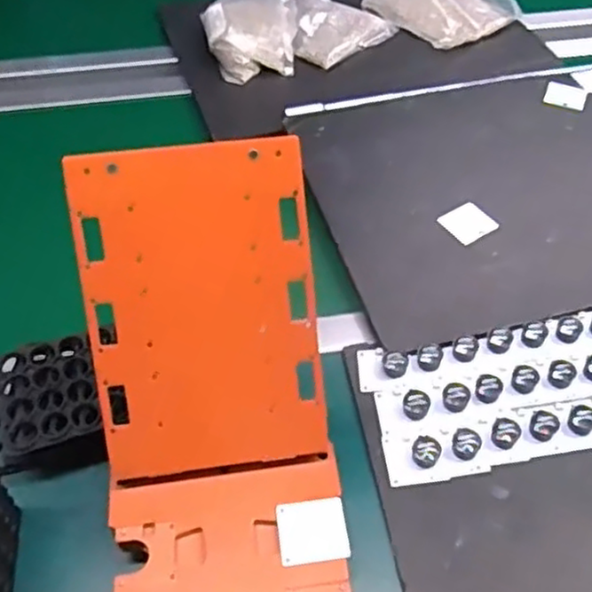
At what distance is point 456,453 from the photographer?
22.32 inches

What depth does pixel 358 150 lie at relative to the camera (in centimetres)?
81.5

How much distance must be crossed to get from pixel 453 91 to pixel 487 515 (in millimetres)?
548

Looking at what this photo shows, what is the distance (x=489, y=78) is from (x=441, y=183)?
0.737 feet

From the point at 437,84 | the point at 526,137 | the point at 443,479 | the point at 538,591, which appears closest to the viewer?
the point at 538,591

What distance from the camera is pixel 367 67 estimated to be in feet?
3.055

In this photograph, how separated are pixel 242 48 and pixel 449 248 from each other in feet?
1.345

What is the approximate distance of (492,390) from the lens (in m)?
0.599

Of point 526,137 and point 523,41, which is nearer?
point 526,137

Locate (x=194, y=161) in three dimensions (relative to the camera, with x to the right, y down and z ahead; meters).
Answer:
(-0.069, -0.092, 0.484)

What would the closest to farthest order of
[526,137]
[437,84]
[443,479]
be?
[443,479] < [526,137] < [437,84]

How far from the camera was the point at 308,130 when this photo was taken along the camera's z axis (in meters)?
0.835

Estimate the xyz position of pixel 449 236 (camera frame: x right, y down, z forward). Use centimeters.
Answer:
(15.7, -6.1, 72.0)

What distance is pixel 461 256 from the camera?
70.3 cm

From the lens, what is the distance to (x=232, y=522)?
0.508m

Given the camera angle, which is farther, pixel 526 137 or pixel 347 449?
pixel 526 137

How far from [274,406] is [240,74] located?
1.799 ft

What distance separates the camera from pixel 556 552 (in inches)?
20.24

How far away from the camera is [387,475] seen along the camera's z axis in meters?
0.556

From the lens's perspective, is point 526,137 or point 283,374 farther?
point 526,137

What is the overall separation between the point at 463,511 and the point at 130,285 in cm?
30.3

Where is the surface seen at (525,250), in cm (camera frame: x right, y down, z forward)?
(23.2, -4.6, 70.9)

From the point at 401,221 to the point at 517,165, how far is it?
0.535ft
